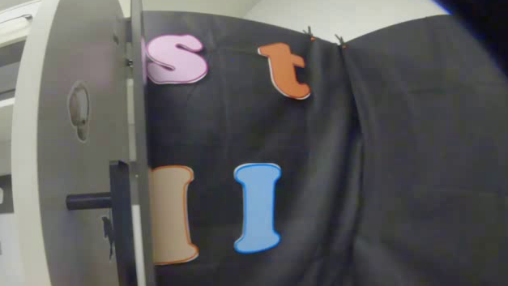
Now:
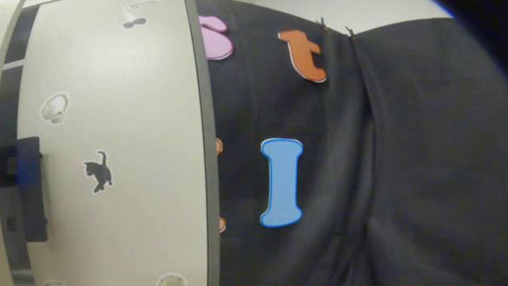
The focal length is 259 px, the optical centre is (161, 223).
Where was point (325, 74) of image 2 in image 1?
[308, 90]
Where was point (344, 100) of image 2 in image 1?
[329, 116]
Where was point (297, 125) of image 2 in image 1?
[277, 148]
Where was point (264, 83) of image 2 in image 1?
[240, 104]
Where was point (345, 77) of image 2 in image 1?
[331, 91]
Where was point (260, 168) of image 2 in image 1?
[234, 194]
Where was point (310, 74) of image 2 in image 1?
[292, 91]
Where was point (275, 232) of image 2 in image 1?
[252, 258]
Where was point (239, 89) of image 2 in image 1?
[213, 112]
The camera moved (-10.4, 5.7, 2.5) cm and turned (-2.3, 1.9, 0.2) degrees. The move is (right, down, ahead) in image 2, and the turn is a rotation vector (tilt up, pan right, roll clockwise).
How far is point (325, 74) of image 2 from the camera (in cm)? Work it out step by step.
Same point in image 1: (308, 90)
Lens distortion: too large to triangulate
Depth by eye: about 62.6 cm
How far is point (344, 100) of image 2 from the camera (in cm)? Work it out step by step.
Same point in image 1: (329, 116)
Lens distortion: too large to triangulate
Depth by eye: about 64.6 cm
